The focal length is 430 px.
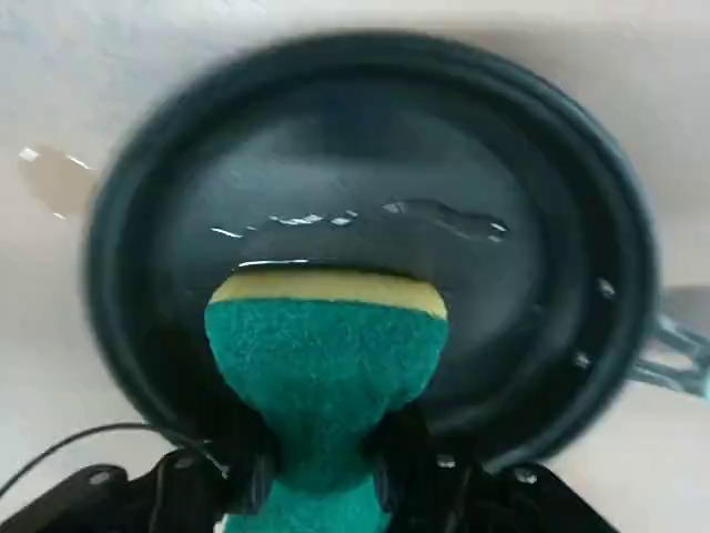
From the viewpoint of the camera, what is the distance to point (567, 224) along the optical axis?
128mm

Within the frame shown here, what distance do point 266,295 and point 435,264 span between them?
5.6 centimetres

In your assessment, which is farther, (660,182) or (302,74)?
(660,182)

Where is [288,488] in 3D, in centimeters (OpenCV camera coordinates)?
(-2.1, 6.5, 12.8)

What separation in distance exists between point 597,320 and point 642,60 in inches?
2.94

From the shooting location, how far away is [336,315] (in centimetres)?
11.9

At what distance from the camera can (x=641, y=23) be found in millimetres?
109

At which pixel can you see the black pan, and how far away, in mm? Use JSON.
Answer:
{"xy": [466, 167], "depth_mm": 126}

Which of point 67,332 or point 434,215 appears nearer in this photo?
point 434,215

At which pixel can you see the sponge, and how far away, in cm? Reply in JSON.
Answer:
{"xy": [325, 365], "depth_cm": 12.1}

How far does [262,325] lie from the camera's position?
11.9cm

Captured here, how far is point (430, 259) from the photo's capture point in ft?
0.461

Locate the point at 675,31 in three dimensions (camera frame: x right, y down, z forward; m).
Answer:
(0.081, -0.061, 0.109)

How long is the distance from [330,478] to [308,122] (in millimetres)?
104

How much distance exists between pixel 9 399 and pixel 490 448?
20.2 centimetres

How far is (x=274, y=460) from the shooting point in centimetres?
12.0

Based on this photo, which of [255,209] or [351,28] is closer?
[351,28]

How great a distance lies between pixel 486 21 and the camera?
110 mm

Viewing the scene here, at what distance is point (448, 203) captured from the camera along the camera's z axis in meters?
0.131
